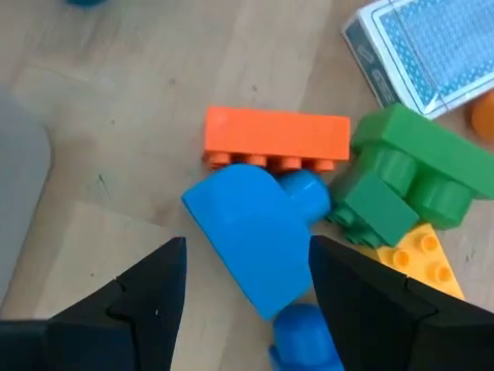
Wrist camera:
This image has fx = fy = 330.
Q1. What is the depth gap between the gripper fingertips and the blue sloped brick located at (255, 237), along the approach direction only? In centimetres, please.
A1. 2.6 cm

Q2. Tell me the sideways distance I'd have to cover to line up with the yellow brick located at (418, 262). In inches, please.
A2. right by 3.4 in

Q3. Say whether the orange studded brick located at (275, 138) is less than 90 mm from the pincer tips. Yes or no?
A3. yes

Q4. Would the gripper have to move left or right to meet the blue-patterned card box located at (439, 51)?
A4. right

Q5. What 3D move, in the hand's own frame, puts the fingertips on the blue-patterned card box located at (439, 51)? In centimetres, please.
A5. right by 10.4 cm, up by 6.4 cm, forward by 8.6 cm

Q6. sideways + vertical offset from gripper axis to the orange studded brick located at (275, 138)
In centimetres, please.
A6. right by 1.6 cm, up by 2.7 cm

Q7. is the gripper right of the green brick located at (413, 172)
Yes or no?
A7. no

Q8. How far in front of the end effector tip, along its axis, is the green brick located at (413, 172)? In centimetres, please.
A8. 5.1 cm

